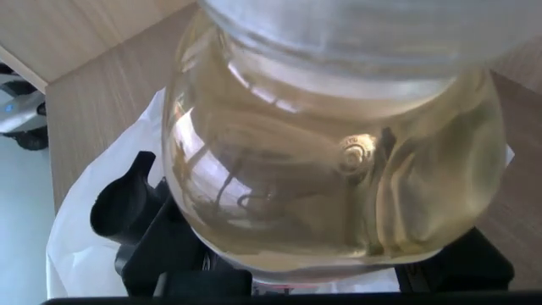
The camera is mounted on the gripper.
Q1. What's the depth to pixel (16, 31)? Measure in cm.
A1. 39.8

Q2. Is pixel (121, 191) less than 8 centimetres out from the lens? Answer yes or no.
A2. no

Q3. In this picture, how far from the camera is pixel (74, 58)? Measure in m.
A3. 0.455

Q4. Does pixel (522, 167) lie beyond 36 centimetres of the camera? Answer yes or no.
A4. no

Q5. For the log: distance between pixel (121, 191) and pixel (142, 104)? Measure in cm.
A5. 26.4

